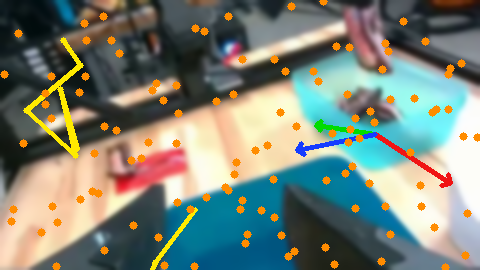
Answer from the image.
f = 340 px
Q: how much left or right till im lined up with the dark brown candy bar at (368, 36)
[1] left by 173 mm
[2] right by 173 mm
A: [2] right by 173 mm
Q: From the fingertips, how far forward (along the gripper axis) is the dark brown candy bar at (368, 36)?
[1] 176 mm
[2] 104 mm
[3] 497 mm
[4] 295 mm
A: [4] 295 mm
